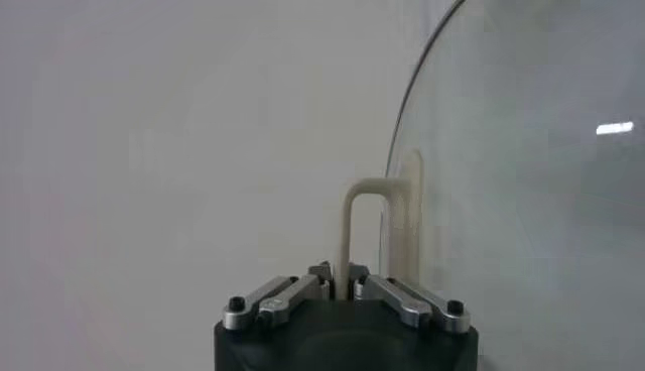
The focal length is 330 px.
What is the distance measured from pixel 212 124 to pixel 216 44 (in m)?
0.13

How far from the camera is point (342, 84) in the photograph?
0.56 m

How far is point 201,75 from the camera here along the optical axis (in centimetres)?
56.1

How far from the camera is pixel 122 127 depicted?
0.56 metres

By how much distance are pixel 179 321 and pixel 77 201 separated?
27.4cm

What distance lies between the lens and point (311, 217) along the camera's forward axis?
0.57 m

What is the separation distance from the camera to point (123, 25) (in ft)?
1.82

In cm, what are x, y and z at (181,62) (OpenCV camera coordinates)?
(-24.2, -21.2, 56.0)

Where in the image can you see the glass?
(525,203)

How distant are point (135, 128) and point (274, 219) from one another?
0.28 meters

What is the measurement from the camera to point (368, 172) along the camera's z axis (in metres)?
0.57

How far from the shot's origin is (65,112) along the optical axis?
56.0cm

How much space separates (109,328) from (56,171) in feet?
0.94

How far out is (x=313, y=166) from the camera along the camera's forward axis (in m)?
0.57

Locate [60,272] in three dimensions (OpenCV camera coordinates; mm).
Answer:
(-461, 150, 575)
